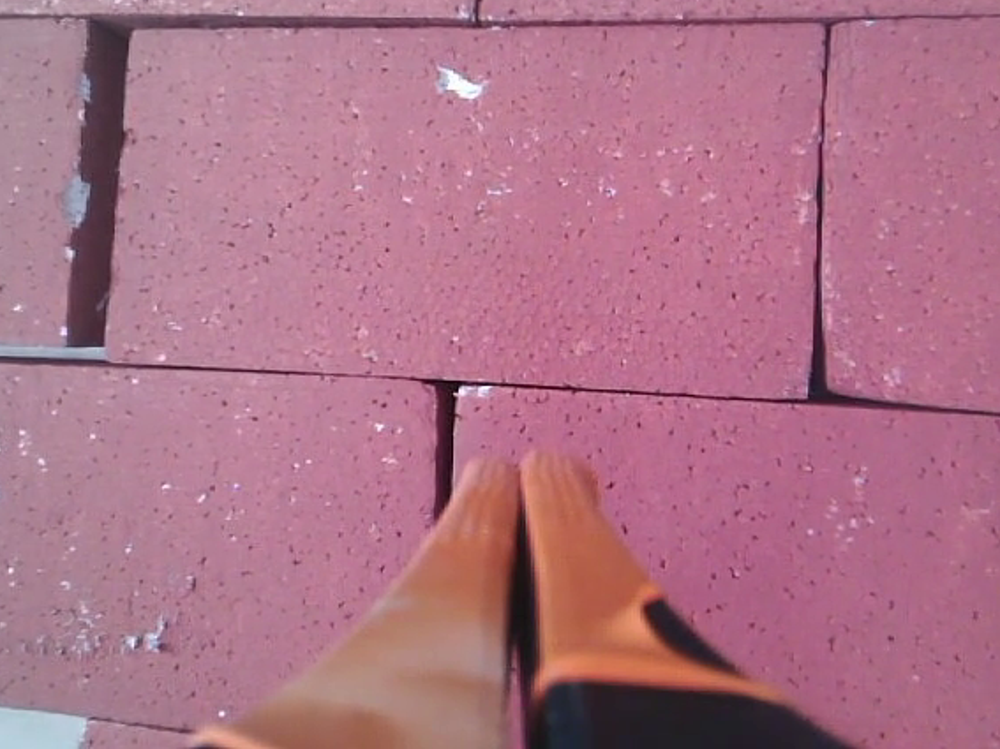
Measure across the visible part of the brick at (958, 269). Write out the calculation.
Physical size ≈ 11.5 cm
Edges: (958, 22), (958, 406)
Size in pixels = 406 − 22 = 384 px
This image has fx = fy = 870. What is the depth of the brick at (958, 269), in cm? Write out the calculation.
Depth = focal length × physical size ÷ size in pixels = 870 × 11.5 ÷ 384 = 26.1 cm
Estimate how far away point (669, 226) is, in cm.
27.7
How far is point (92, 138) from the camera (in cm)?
31.4
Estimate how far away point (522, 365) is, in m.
0.282
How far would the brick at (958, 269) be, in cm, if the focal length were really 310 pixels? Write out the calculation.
Depth = focal length × physical size ÷ size in pixels = 310 × 11.5 ÷ 384 = 9.3 cm
